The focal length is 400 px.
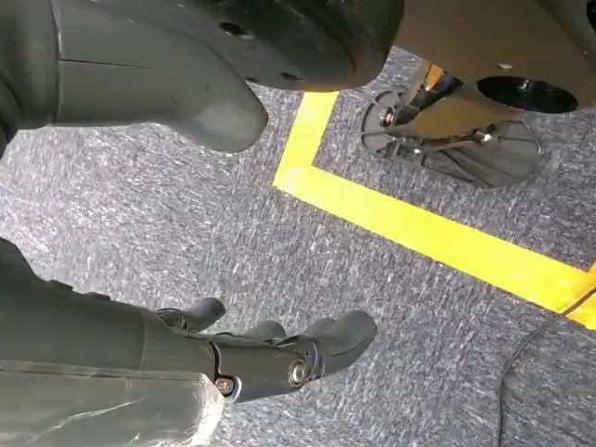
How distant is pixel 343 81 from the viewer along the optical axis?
0.448ft

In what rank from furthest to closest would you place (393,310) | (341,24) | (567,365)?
1. (393,310)
2. (567,365)
3. (341,24)

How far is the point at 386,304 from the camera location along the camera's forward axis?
0.659 m

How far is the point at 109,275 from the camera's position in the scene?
0.994 metres

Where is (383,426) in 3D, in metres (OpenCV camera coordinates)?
(0.137, 0.330, 0.659)

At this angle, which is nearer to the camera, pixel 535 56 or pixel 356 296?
pixel 535 56

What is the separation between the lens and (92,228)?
3.364ft

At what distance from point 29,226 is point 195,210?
2.274ft

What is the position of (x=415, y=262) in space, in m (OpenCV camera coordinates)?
(0.181, 0.060, 0.638)

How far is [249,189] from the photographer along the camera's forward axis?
789mm

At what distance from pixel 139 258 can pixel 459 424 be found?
0.733m

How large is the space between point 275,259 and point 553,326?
43.8cm

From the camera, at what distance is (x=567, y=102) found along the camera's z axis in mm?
221

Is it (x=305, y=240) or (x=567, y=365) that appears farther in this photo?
(x=305, y=240)

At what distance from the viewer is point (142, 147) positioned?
3.078ft

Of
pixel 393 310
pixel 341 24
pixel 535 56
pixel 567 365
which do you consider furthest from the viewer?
pixel 393 310

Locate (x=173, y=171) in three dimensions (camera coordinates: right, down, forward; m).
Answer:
(-0.280, -0.116, 0.888)

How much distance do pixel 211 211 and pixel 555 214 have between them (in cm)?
58.9

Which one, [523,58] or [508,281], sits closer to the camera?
[523,58]

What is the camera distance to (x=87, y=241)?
103.7 centimetres

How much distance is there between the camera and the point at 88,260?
1.034m

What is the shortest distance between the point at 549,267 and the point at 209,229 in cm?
59.3

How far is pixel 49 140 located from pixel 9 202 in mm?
298
